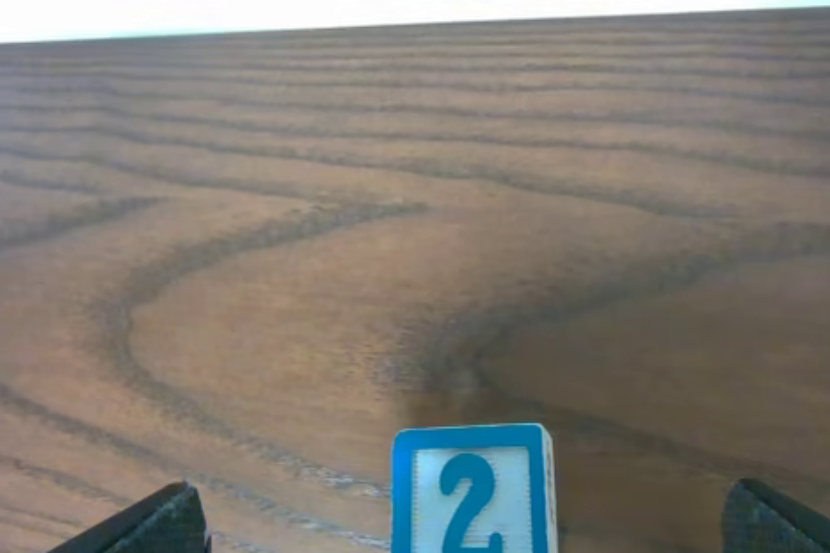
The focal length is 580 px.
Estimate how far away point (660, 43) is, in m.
0.162
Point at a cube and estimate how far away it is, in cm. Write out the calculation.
Location: (473, 472)
Edges: (393, 506), (553, 506)
Apparent size = 553 - 393 = 160 px
Real size ~ 3.0 cm
Distance from the camera = focal length * real size / apparent size = 580 * 3.0 / 160 = 10.9 cm
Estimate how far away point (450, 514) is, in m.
0.107
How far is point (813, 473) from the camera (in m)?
0.123
